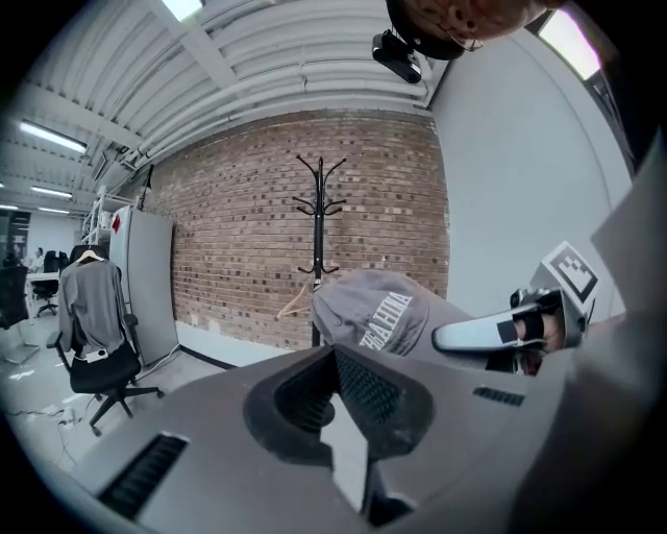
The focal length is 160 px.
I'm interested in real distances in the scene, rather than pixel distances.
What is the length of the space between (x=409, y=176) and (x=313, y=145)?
869mm

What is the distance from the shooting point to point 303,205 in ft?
3.958

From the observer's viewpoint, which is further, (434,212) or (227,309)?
(227,309)

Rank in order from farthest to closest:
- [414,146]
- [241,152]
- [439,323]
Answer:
1. [241,152]
2. [414,146]
3. [439,323]

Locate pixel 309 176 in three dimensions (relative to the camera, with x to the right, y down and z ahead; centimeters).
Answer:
(-20.7, -74.9, 119.6)

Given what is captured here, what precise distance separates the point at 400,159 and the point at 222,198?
5.478 ft

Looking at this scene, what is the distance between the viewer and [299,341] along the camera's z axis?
4.069 ft

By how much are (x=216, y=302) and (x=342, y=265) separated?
126.4 cm

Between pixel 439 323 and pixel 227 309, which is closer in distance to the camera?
pixel 439 323

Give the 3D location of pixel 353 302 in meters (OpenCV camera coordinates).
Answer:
(0.025, 0.046, 0.197)

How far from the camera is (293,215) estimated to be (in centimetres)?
121.4

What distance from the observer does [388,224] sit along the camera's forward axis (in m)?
1.155

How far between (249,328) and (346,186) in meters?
1.480

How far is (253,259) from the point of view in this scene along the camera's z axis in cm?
125.6

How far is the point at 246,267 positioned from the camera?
49.78 inches

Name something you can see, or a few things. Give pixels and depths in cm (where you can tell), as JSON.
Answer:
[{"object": "stand", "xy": [318, 241], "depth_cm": 90.1}, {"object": "wooden hanger", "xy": [294, 304]}, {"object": "cap", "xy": [380, 314], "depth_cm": 17.8}]

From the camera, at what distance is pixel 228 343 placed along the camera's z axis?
1.290 meters

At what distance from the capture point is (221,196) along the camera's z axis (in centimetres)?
127.5
